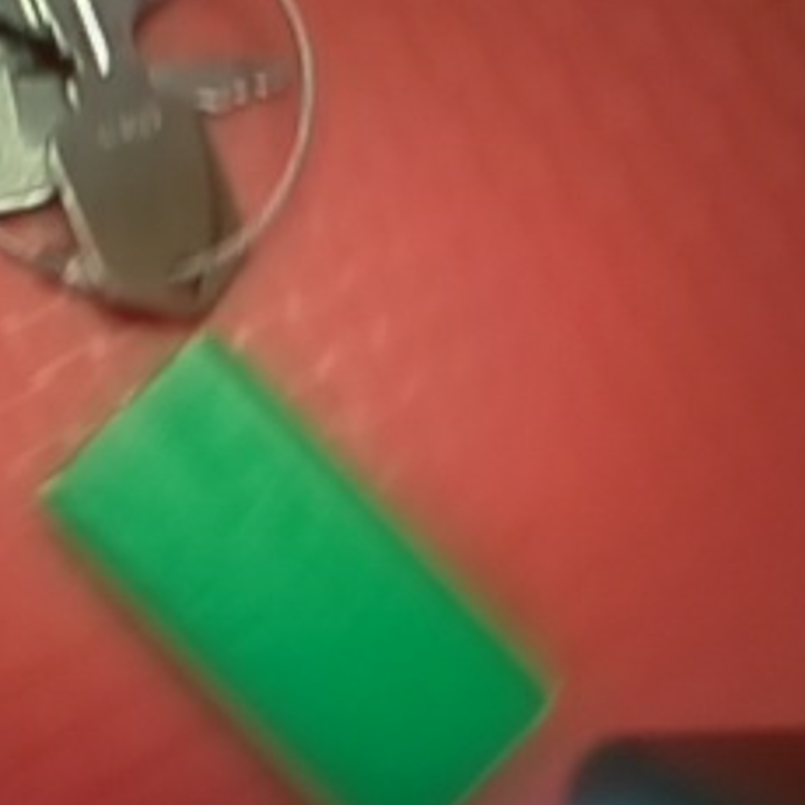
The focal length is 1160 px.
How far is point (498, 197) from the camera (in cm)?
15.5
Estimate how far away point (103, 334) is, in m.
0.149
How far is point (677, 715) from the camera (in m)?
0.152
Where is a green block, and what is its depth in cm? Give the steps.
Location: (295, 596)
Edges: (122, 411), (476, 789)
Size in the image = sqrt((476 - 122)**2 + (789 - 411)**2) = 518 px
True size ~ 6.3 cm
Distance from the camera = focal length * true size / size in the image = 1160 * 6.3 / 518 = 14.1 cm
